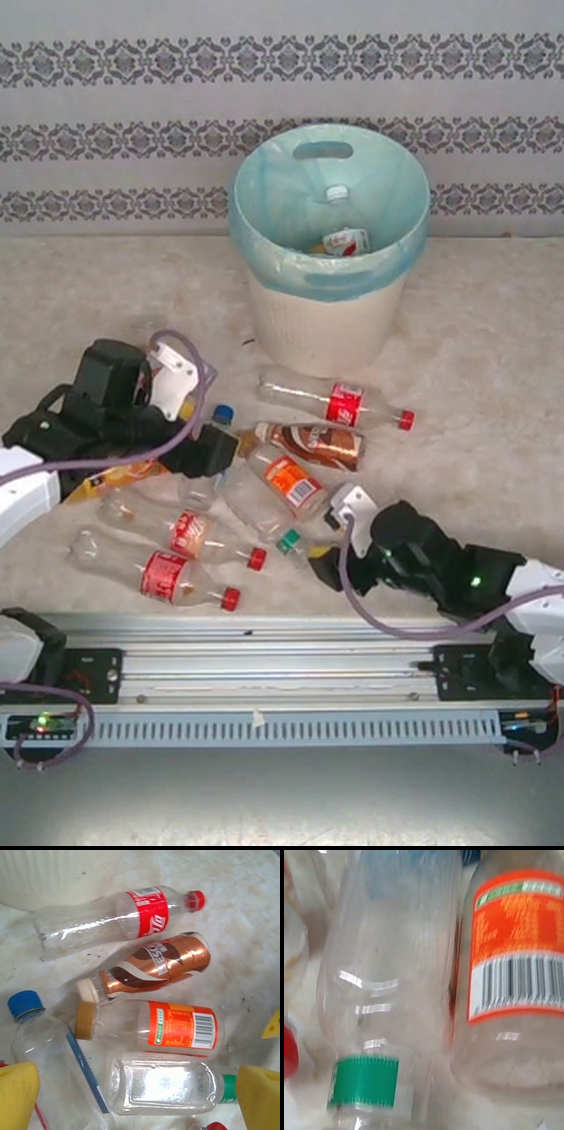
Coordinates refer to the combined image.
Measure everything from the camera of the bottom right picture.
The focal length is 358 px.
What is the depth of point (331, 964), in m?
0.14
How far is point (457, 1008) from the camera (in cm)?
14.0
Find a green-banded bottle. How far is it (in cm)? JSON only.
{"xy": [365, 1081], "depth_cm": 12.8}
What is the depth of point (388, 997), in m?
0.13
